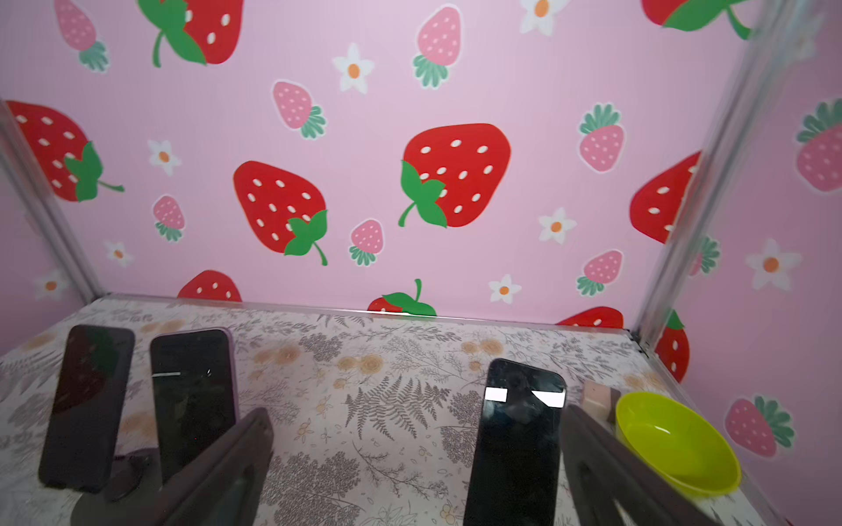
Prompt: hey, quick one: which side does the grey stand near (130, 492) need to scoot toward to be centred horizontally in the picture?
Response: right

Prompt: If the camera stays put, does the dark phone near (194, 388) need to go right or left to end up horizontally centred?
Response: right

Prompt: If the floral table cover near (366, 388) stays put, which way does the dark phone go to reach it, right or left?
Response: right

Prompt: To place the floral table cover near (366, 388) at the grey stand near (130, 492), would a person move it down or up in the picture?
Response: down

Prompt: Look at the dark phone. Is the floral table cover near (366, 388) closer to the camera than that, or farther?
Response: farther

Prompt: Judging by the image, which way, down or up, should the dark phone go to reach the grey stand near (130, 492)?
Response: down

